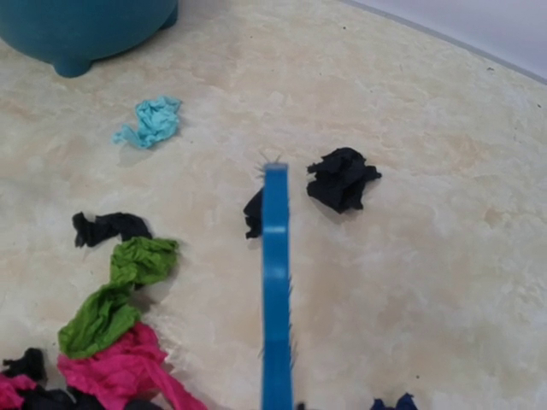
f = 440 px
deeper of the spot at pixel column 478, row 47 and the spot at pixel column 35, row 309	the spot at pixel column 478, row 47
